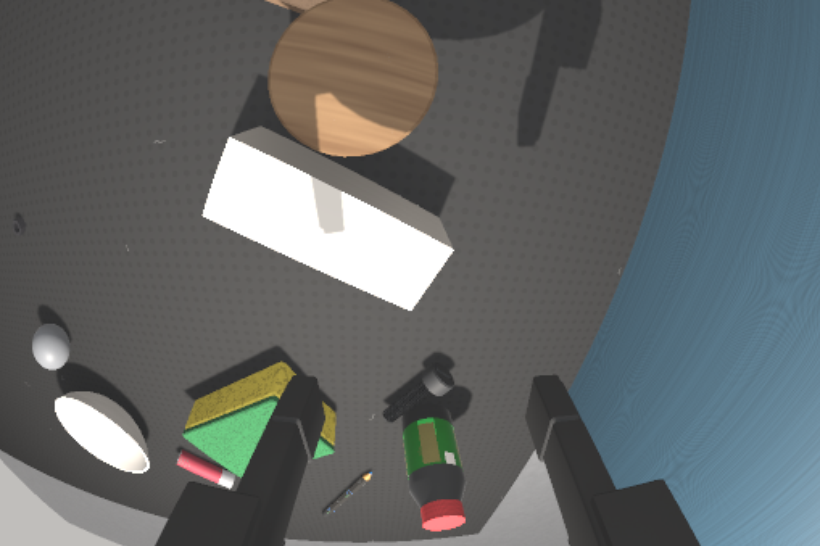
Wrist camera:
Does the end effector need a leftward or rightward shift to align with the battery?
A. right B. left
B.
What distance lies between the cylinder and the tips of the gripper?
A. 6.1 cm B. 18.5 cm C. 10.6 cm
C.
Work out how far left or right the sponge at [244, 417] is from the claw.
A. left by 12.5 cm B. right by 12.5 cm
A.
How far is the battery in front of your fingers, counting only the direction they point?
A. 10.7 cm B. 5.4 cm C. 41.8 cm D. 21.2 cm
A.
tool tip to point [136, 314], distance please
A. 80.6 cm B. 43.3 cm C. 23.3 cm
C.
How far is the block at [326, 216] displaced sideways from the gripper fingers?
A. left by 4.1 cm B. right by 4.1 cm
A.
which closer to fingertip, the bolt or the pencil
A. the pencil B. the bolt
B.
